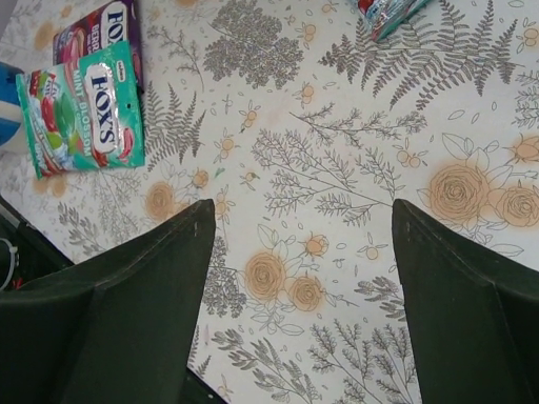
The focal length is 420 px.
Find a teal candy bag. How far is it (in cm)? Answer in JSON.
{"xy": [79, 104], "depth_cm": 46.1}
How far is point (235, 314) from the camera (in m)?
0.356
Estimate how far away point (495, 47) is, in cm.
30.1
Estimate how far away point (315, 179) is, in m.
0.347
